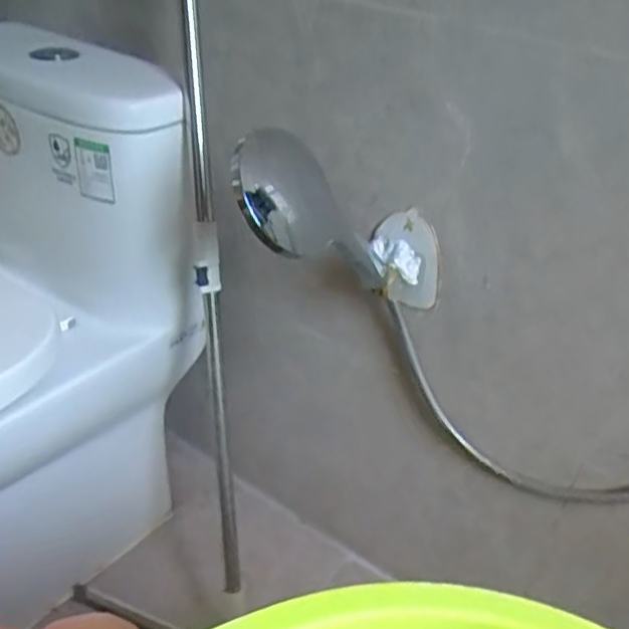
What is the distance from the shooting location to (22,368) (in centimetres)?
66.2

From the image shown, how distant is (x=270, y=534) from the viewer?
3.343ft

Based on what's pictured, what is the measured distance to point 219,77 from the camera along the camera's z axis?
0.84m

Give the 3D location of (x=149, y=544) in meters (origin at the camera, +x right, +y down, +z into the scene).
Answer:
(-0.244, 0.338, 0.986)

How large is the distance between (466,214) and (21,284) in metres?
0.52

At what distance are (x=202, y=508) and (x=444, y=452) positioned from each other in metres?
0.44

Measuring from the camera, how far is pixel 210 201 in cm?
83.4

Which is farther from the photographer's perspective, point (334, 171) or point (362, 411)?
point (362, 411)

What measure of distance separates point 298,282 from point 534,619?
533mm

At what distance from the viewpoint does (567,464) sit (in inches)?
28.65

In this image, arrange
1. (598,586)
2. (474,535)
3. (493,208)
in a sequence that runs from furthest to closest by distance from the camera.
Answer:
1. (474,535)
2. (598,586)
3. (493,208)

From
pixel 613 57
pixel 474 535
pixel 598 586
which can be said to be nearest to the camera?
pixel 613 57

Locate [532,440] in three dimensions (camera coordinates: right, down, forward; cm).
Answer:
(24.2, 14.0, 74.4)

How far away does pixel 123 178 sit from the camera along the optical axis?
769 mm

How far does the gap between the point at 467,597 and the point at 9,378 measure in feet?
1.55

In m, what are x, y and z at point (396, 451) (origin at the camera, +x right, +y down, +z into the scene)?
(0.108, 0.181, 0.882)

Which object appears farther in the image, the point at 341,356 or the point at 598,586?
the point at 341,356

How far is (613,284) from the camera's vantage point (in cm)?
62.9

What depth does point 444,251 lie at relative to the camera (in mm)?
713

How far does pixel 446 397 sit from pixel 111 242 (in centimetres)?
47.9

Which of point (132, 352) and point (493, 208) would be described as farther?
point (132, 352)

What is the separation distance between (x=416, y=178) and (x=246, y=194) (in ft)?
0.72

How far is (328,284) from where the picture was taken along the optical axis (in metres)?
0.82
